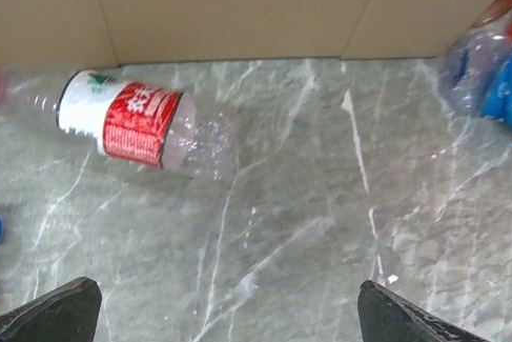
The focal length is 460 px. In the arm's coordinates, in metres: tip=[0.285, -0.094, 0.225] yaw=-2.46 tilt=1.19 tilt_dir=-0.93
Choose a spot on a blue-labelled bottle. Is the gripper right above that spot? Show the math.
Blue-labelled bottle: pixel (496, 86)
Going straight down, the gripper lands at: (206, 337)
Gap right in the picture ≈ 0.240 m
Gap up in the picture ≈ 0.211 m
Picture right, in the arm's axes = (cos(yaw), sin(yaw)) = (cos(-2.46), sin(-2.46)) = (-0.777, -0.630)
Picture up, in the arm's axes = (-sin(yaw), cos(yaw)) = (0.630, -0.777)
Move = gap right × picture right + gap up × picture up = 0.240 × (-0.777, -0.630) + 0.211 × (0.630, -0.777) = (-0.054, -0.315) m
Target = tip + move = (0.285, -0.094) + (-0.054, -0.315) = (0.231, -0.409) m
Distance to move = √((-0.054)² + (-0.315)²) = 0.320 m
Lined up (within 0.02 m)? 0.320 ≥ 0.02, so no
